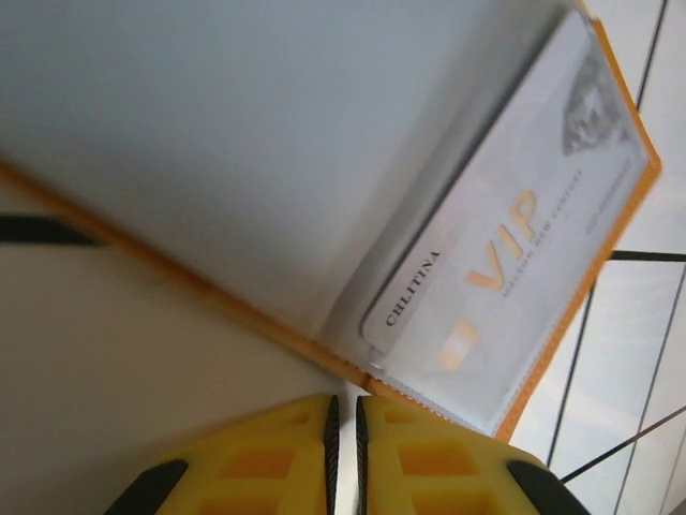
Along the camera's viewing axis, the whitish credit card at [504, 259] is 10.5 cm out.
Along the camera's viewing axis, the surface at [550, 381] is 15.3 cm out.
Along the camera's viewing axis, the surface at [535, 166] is 10.3 cm out.
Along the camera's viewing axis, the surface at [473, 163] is 9.6 cm out.
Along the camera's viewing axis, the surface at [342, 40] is 7.5 cm out.
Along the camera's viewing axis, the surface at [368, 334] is 9.2 cm out.
